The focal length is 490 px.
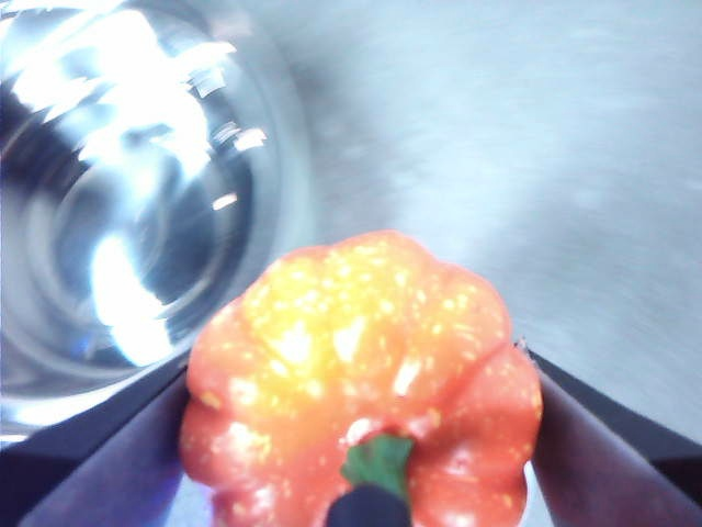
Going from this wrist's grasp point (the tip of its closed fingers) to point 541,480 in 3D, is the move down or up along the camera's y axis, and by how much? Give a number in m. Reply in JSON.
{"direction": "down", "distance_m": 0.023}

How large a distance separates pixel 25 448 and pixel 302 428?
0.139 feet

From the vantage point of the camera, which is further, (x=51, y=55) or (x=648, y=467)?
(x=51, y=55)

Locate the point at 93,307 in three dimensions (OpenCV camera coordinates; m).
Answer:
(-0.159, 0.027, 0.297)

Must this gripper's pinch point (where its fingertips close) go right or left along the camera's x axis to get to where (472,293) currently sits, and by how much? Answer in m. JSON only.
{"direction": "right", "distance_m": 0.023}

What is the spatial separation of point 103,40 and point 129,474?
0.849 feet

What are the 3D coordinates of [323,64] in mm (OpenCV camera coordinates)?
(-29, -154, 386)

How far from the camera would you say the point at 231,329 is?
96 mm

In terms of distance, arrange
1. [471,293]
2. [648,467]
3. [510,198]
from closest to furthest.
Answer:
[648,467]
[471,293]
[510,198]

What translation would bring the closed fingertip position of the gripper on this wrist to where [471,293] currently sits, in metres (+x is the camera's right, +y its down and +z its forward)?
(0.023, -0.019, -0.032)

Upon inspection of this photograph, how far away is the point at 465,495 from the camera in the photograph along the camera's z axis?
89 mm

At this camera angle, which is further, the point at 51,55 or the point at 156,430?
the point at 51,55

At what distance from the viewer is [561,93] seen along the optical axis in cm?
38.1

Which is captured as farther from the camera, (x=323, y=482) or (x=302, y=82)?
(x=302, y=82)

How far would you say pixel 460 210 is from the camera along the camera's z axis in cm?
37.0

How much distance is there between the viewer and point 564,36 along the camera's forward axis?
1.274ft

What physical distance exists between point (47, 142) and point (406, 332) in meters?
0.296

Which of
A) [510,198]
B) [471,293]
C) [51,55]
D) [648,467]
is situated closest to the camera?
[648,467]

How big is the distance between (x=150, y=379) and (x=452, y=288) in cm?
6.6

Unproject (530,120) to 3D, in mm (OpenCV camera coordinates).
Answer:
(130, -108, 379)

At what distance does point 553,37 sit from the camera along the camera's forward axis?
1.274 feet

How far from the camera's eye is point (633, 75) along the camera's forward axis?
38.3 centimetres

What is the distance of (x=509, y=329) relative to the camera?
105 mm

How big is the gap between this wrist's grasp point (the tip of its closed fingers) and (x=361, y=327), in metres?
0.048

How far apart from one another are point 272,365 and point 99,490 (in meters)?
0.034

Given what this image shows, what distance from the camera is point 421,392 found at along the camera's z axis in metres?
0.089
